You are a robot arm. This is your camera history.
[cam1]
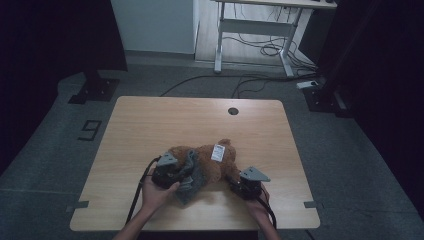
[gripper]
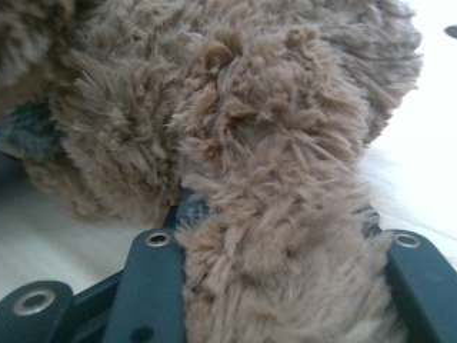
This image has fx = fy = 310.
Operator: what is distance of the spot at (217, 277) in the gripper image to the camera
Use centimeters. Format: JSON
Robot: {"estimate_cm": 6.5}
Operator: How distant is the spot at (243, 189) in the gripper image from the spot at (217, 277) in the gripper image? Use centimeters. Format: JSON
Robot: {"estimate_cm": 2.2}
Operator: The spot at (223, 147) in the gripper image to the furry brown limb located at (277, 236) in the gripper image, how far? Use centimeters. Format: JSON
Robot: {"estimate_cm": 2.6}
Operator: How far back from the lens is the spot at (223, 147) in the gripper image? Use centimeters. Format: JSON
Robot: {"estimate_cm": 7.8}
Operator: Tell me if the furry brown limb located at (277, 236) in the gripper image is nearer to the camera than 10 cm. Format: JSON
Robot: {"estimate": true}
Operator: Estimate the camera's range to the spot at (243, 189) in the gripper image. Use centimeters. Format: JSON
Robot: {"estimate_cm": 7.5}
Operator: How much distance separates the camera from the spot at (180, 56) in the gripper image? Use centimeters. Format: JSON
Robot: {"estimate_cm": 8.0}
